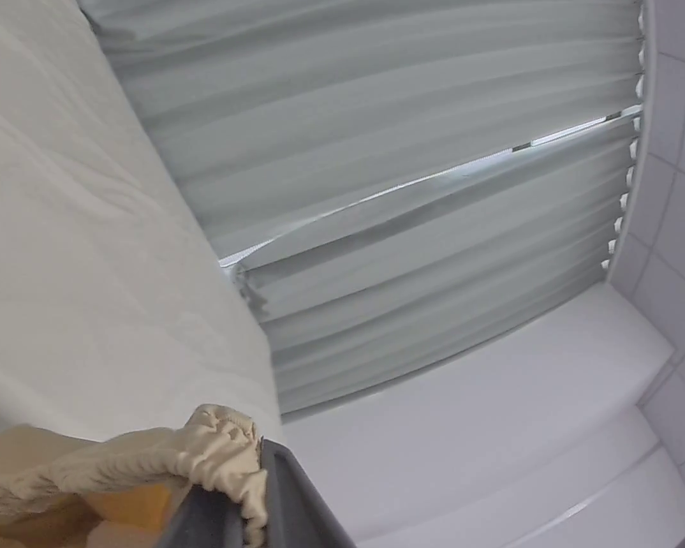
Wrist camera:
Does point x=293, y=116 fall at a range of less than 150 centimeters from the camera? yes
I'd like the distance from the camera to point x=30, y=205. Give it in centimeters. approx. 30.2 centimeters
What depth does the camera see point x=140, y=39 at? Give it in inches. approx. 29.5 inches
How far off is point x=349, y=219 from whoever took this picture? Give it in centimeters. approx. 141.3 centimeters
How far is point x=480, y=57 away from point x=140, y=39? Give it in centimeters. approx. 122.5 centimeters
